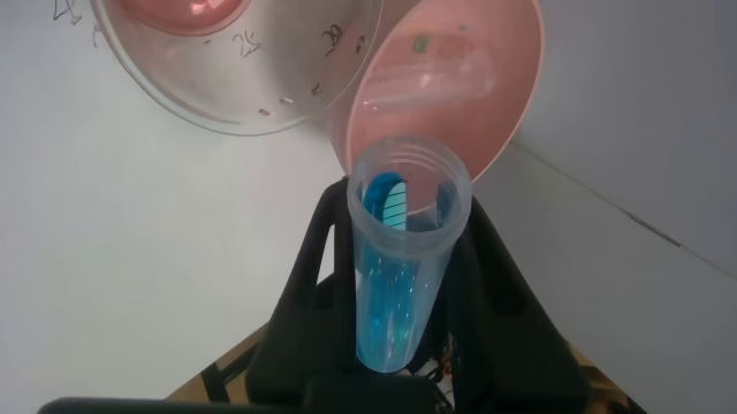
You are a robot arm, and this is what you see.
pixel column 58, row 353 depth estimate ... 257 millimetres.
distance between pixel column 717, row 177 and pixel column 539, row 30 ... 166 millimetres.
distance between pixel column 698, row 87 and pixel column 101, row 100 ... 341 millimetres.
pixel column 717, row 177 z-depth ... 254 millimetres.
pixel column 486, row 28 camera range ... 245 millimetres.
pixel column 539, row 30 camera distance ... 222 millimetres.
